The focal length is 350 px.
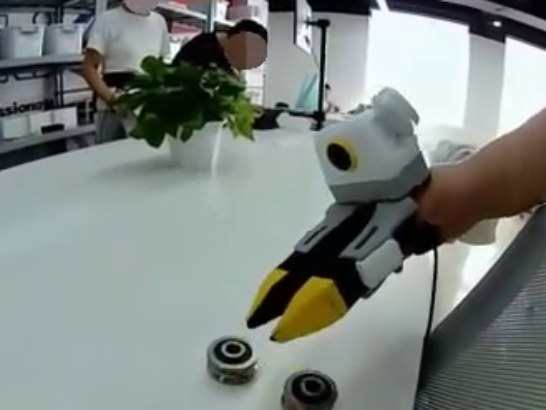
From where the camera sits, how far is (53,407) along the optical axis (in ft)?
0.659

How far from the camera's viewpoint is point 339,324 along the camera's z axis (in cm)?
34.5

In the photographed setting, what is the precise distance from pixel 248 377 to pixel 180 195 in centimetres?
51.3

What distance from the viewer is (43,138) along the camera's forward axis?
201.6 cm

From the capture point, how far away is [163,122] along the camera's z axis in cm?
84.7

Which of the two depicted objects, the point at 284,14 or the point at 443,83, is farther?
the point at 284,14

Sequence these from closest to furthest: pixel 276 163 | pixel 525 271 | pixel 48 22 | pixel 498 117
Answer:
1. pixel 525 271
2. pixel 276 163
3. pixel 48 22
4. pixel 498 117

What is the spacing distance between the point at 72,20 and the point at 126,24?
162.3 centimetres

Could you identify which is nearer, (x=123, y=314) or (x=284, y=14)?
(x=123, y=314)

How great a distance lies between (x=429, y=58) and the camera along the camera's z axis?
4.774 m

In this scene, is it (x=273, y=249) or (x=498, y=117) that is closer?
(x=273, y=249)

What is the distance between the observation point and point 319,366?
284mm

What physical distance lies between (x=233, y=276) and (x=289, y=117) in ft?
5.961

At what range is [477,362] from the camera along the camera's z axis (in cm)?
25.3

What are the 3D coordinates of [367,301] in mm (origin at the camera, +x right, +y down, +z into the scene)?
(112, 109, 389)

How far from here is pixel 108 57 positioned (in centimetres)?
141.1

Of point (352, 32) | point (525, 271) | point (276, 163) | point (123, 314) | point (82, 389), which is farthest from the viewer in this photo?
point (352, 32)

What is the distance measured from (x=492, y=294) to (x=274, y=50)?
5906 mm

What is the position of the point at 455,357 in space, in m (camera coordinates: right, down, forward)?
(0.186, 0.141, 0.290)

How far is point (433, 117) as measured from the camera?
4919mm

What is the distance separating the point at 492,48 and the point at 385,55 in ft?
5.845

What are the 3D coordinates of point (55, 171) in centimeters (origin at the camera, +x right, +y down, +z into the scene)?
(-63.3, -12.1, 89.6)

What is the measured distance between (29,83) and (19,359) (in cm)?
289.6
